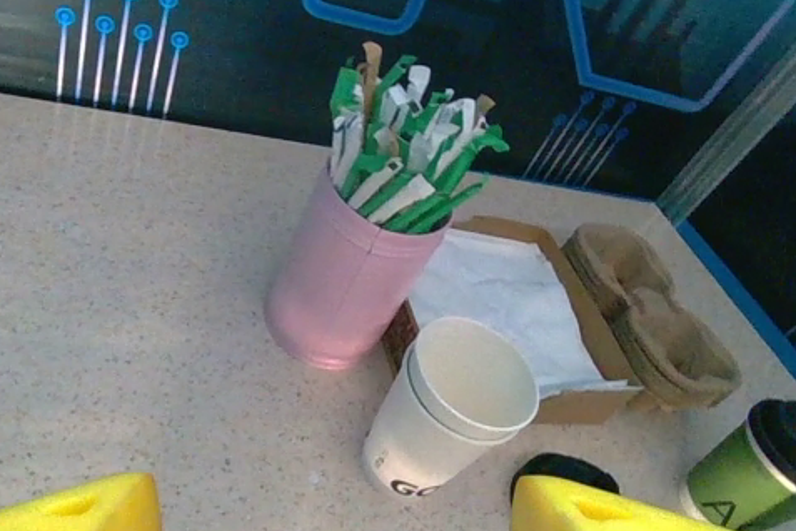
**In pixel coordinates with the origin at the top-left and y increasing downward, which has the smaller y value: the pink cup @ column 349, row 273 or the plain white paper cup @ column 413, row 451?**
the pink cup

**With a gradient filter shading the lower part of the frame, which of the pink cup @ column 349, row 273 or the plain white paper cup @ column 413, row 451 receives heavier shading?**
the plain white paper cup

